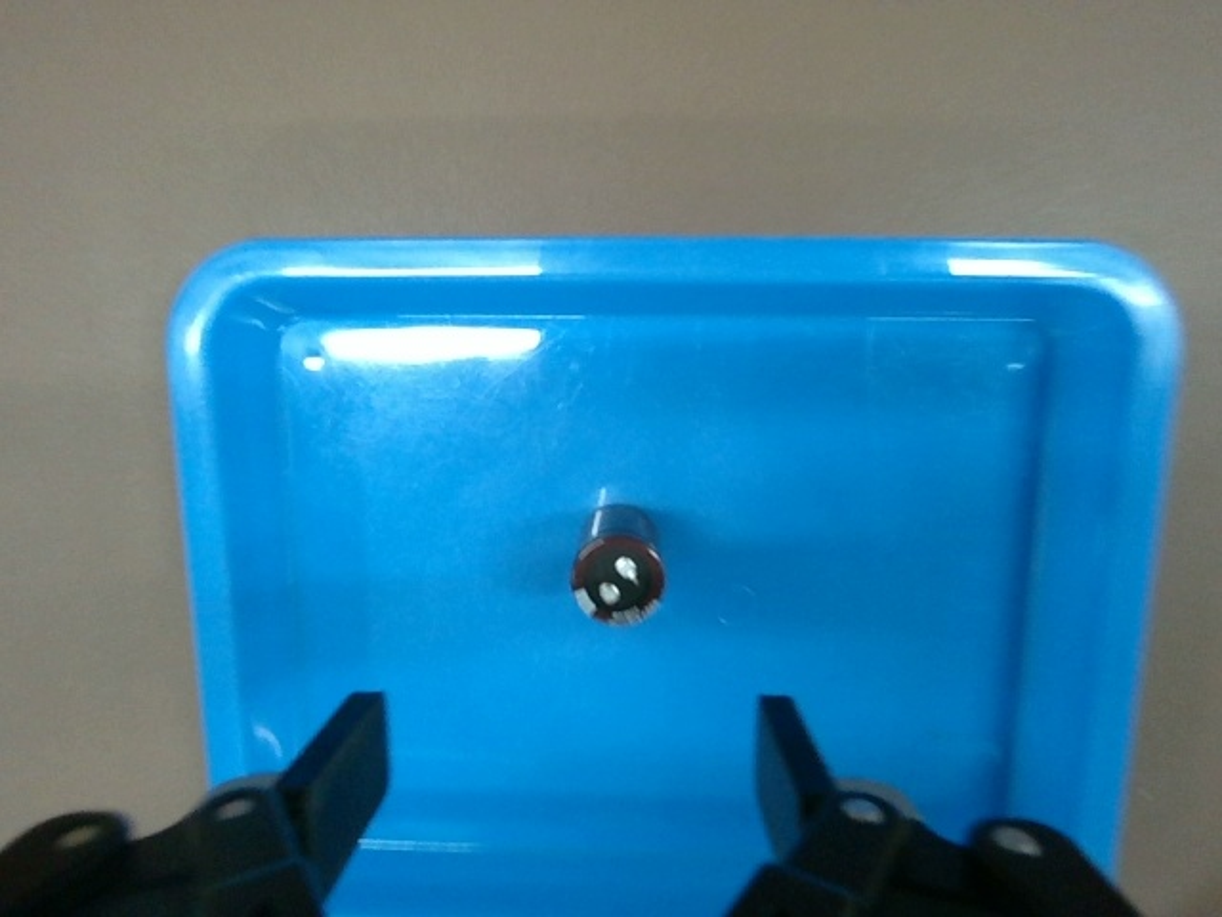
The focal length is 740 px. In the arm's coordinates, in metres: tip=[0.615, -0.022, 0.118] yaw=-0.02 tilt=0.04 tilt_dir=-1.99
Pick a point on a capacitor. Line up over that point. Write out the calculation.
Capacitor: at (619, 570)
Going straight down, the gripper lands at: (595, 588)
Error right in the picture ≈ 0.011 m
Error up in the picture ≈ 0.022 m
Picture right, in the arm's axes = (cos(yaw), sin(yaw)) = (cos(-0.02), sin(-0.02)) = (1.000, -0.020)
Picture up, in the arm's axes = (-sin(yaw), cos(yaw)) = (0.020, 1.000)
Move = error right * picture right + error up * picture up = 0.011 * (1.000, -0.020) + 0.022 * (0.020, 1.000) = (0.011, 0.022) m
Target = tip + move = (0.615, -0.022) + (0.011, 0.022) = (0.626, 0.000) m
Length of the move = sqrt(0.011^2 + 0.022^2) = 0.025 m
Lined up to begin with (within 0.02 m)? 0.025 >= 0.02, so no
